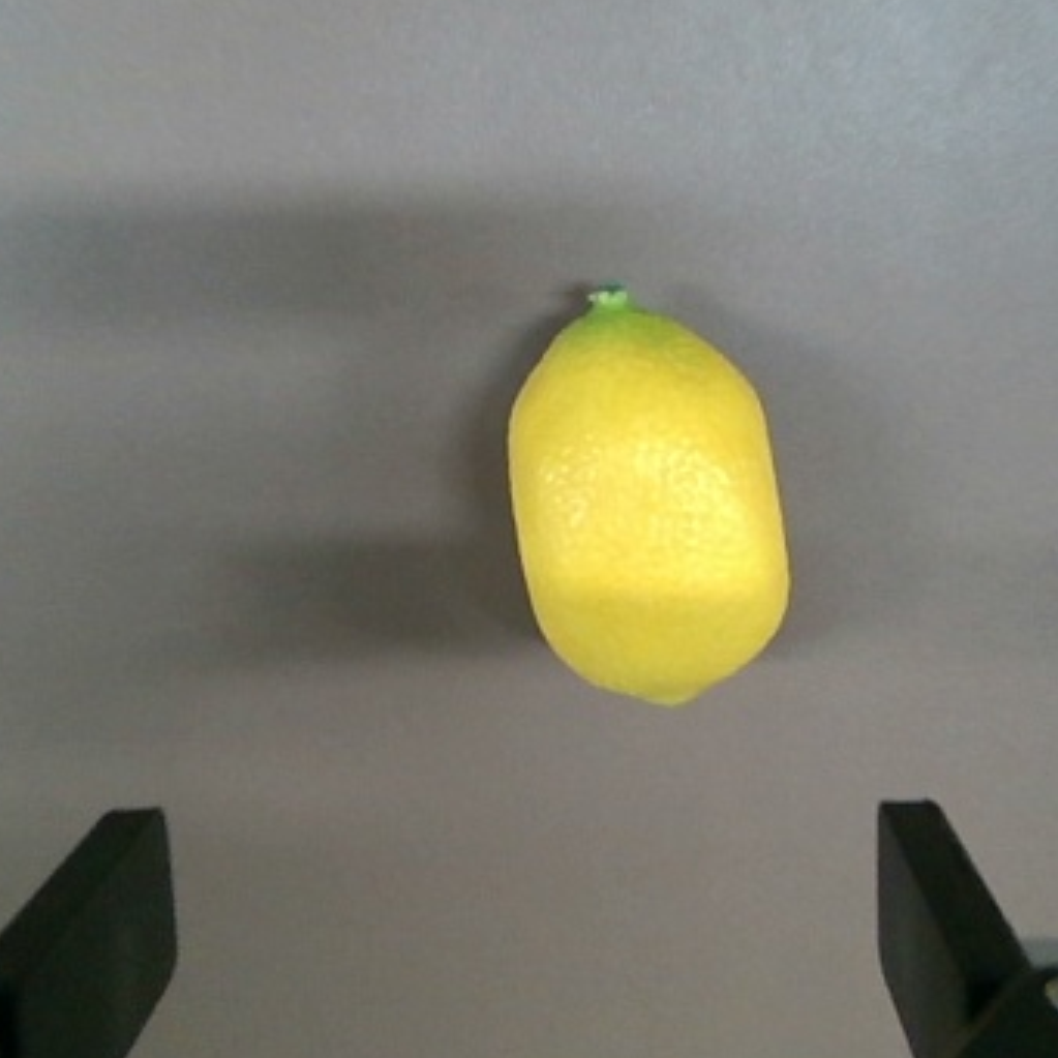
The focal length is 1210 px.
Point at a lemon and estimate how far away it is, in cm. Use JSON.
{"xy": [643, 485], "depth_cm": 23.7}
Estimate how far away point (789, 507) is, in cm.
29.6
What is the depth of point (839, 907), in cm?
31.8
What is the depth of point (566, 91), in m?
0.278
